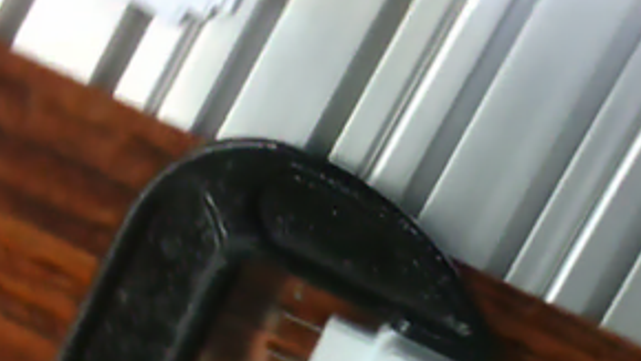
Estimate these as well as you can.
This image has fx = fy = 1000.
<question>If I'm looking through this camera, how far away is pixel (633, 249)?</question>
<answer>Depth: 36.0 cm.</answer>
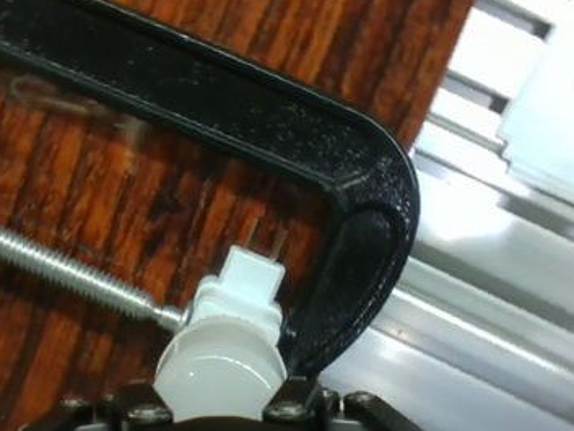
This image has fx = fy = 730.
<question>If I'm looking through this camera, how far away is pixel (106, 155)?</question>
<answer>Depth: 35.0 cm.</answer>
